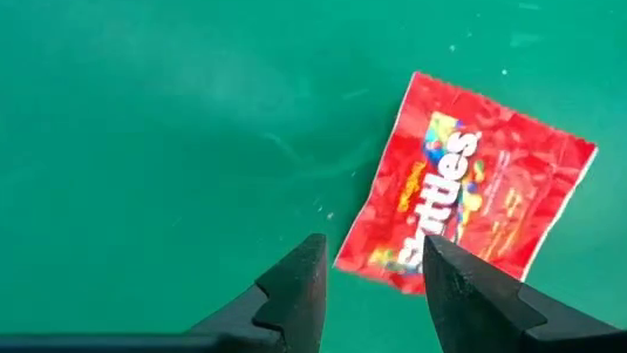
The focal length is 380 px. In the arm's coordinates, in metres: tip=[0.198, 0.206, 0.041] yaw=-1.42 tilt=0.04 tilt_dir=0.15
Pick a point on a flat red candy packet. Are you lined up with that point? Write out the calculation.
Flat red candy packet: pixel (462, 199)
Spot straight below the gripper: (375, 206)
Gap right in the picture: about 0.034 m
Gap up in the picture: about 0.003 m
Picture right, in the arm's axes = (cos(yaw), sin(yaw)) = (cos(-1.42), sin(-1.42)) = (0.150, -0.989)
Picture up, in the arm's axes = (-sin(yaw), cos(yaw)) = (0.989, 0.150)
Move = gap right * picture right + gap up * picture up = 0.034 * (0.150, -0.989) + 0.003 * (0.989, 0.150) = (0.008, -0.033) m
Goal = tip + move = (0.198, 0.206) + (0.008, -0.033) = (0.206, 0.173) m
Distance to move = sqrt(0.008^2 + (-0.033)^2) = 0.034 m
Lined up (within 0.02 m)? 0.034 >= 0.02, so no
